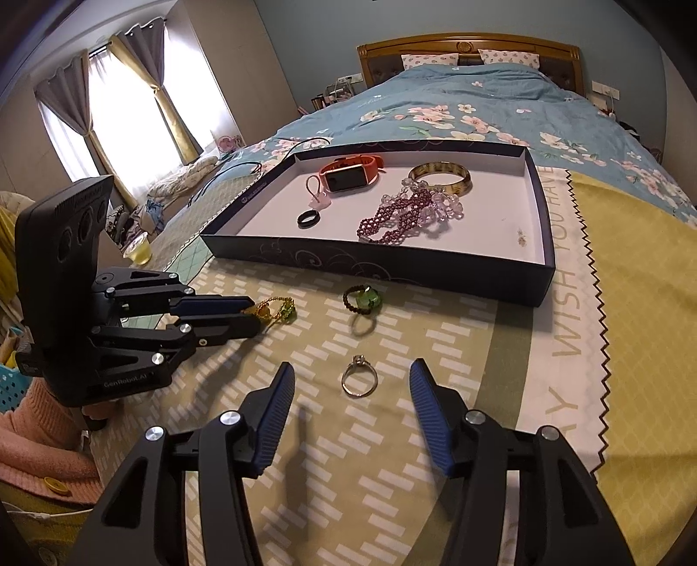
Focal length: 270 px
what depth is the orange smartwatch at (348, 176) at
10.0 inches
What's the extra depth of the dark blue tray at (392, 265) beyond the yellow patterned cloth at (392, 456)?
2.1 inches
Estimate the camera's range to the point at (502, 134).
18.6 inches
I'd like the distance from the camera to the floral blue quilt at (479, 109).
25.0 inches
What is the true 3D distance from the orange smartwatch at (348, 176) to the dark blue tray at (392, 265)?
5.8 inches
